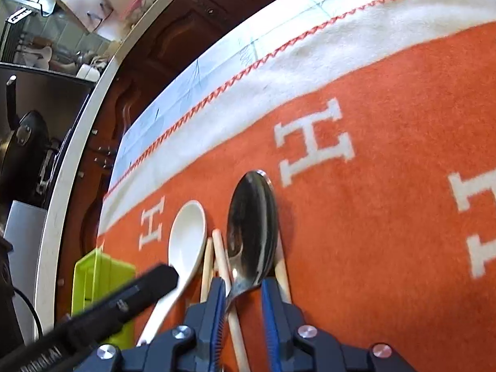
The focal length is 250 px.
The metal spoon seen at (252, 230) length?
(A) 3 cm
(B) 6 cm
B
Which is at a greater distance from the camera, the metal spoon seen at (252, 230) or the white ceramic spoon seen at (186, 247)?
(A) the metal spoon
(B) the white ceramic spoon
B
